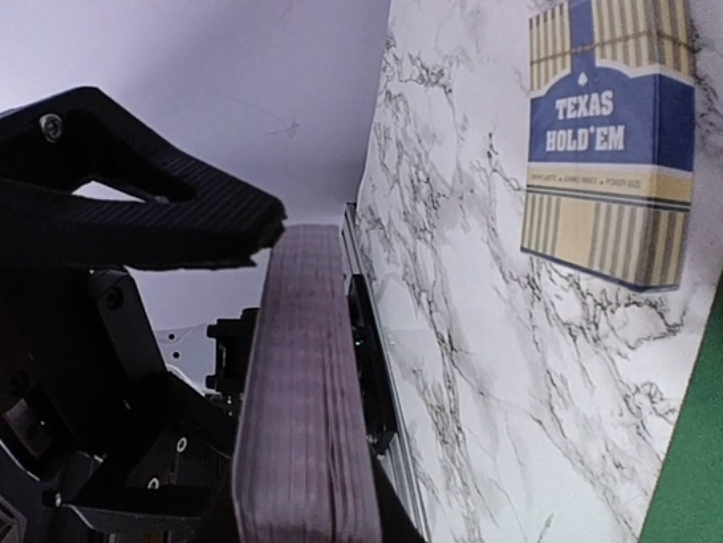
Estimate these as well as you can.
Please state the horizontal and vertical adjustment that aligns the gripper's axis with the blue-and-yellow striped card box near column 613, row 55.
9.1 cm right; 8.5 cm up

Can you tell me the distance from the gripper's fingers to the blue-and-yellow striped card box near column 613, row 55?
13.6 cm

